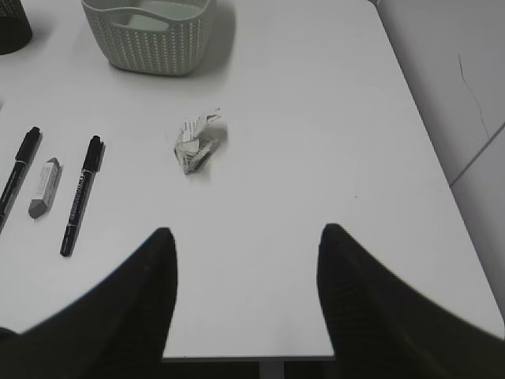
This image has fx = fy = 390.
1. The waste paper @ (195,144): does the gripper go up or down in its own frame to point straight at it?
Move down.
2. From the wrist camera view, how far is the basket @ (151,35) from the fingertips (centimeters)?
Looks like 39.1 cm.
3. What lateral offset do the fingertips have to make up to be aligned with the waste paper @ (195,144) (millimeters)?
Estimate: 55 mm left.
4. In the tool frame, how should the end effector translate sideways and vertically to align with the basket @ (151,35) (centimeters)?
It's 10.6 cm left and 3.4 cm up in the gripper's frame.
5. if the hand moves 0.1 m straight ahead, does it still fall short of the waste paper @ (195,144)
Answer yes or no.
Yes.
